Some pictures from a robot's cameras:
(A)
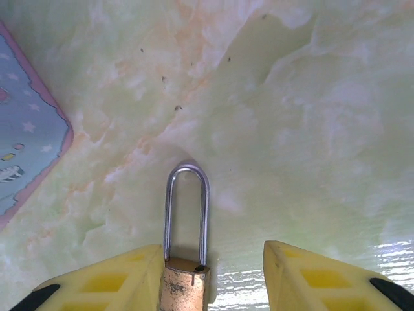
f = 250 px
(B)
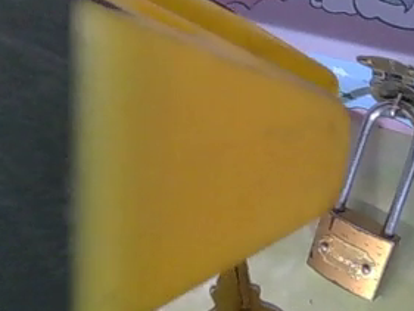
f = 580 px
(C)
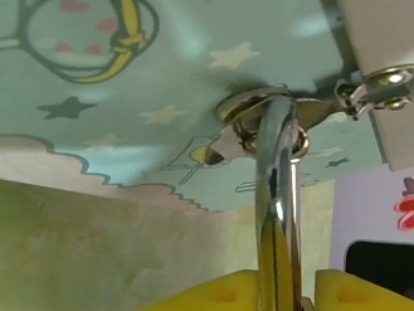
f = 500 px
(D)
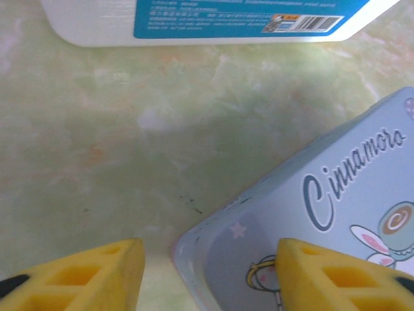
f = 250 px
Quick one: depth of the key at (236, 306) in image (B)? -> 101 millimetres.
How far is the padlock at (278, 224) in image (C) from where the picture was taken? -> 74 millimetres.
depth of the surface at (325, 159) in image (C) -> 126 millimetres.
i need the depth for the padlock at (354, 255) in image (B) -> 211 millimetres.
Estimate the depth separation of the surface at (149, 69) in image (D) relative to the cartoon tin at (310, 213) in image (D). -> 83 millimetres.
